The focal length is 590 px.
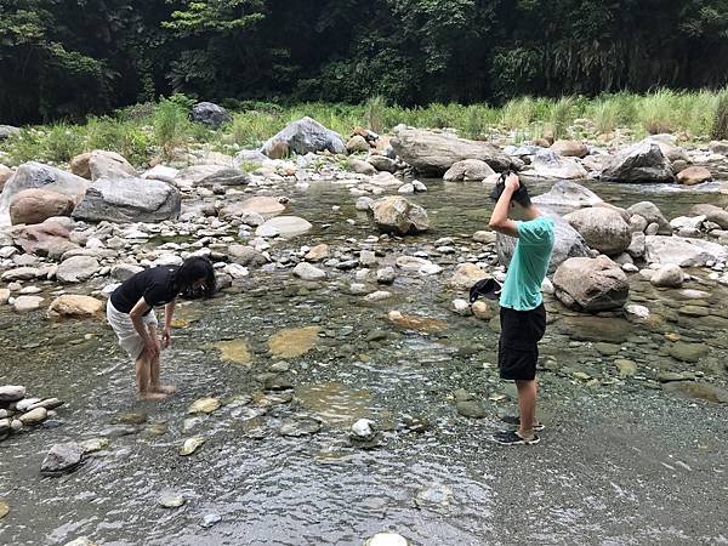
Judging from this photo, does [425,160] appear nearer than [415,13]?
Yes

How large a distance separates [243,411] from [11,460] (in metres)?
1.38

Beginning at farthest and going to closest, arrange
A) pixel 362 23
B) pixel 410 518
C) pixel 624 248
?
pixel 362 23, pixel 624 248, pixel 410 518

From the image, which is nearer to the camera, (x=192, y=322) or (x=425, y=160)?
(x=192, y=322)

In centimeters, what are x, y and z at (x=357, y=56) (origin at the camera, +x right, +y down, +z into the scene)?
(-38, -1218, 3344)

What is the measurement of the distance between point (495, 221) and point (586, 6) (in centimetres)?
2905

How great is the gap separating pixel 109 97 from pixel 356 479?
113 ft

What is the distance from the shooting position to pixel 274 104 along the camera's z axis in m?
31.4

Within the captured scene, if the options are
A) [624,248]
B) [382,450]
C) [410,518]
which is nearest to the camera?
[410,518]

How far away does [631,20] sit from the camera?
27922 millimetres

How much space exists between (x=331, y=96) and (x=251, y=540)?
32.4 metres

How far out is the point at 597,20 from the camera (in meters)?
27.8

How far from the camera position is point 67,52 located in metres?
29.5

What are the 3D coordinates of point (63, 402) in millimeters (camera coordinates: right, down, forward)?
(-2123, 913, 4203)

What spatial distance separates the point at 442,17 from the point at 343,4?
7.80m

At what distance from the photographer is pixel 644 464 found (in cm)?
342

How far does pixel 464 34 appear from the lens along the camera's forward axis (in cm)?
2922

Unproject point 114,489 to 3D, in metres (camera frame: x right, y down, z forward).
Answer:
(-1.36, 1.18, 3.25)

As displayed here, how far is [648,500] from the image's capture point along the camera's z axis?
10.2 feet

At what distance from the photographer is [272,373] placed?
183 inches

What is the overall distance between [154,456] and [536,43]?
30435 mm

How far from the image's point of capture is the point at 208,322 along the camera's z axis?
572 cm

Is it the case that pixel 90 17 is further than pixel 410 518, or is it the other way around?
pixel 90 17
